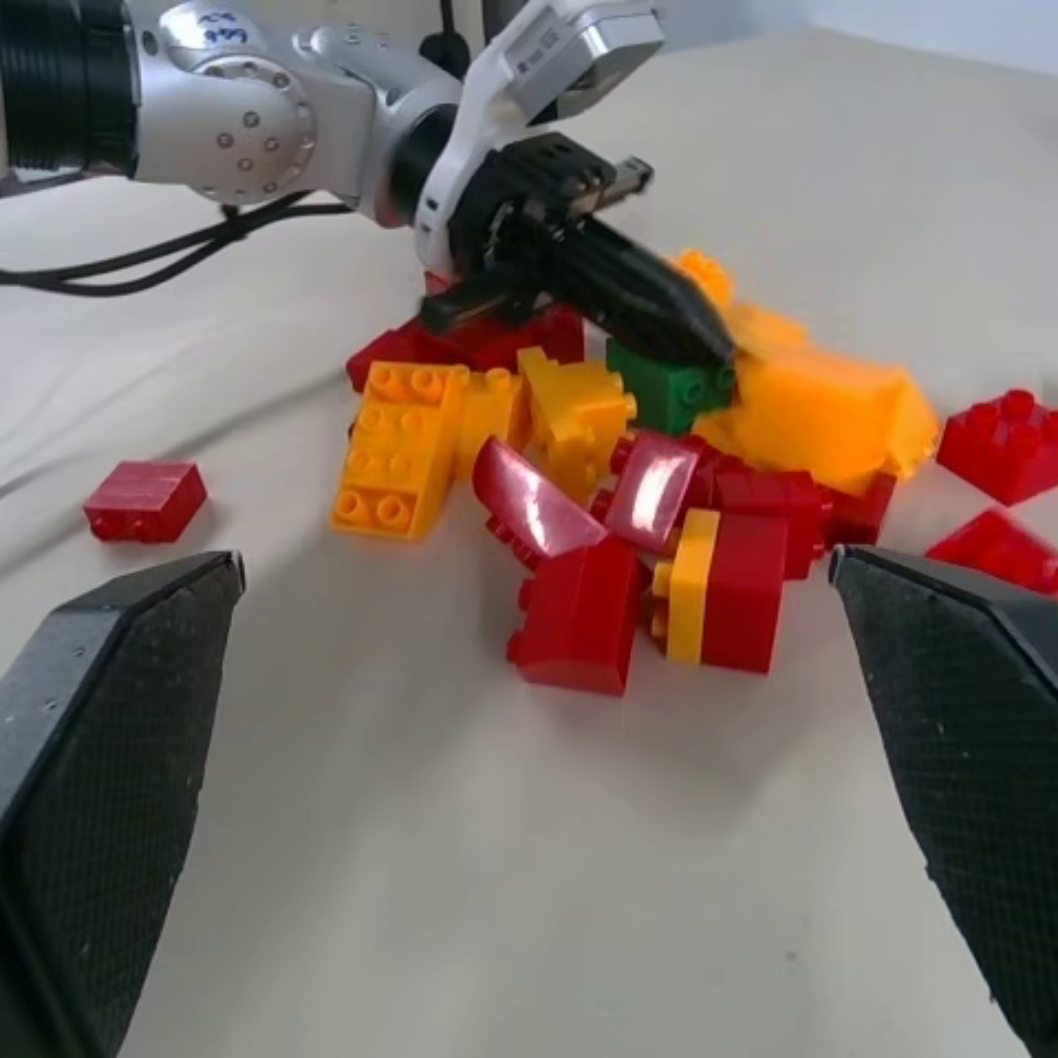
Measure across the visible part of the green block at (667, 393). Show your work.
Real size ≈ 3.5 cm
Endpoints: (622, 382), (723, 407)
Size in the image = √((723 - 622)² + (407 - 382)²) = 104 px
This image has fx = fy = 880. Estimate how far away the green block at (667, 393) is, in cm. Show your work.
Depth = focal length · real size / size in the image = 880 · 3.5 / 104 = 29.6 cm
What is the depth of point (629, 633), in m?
0.230
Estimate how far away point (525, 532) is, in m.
0.253
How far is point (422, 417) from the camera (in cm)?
28.5
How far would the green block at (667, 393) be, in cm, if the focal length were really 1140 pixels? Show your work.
Depth = focal length · real size / size in the image = 1140 · 3.5 / 104 = 38.4 cm
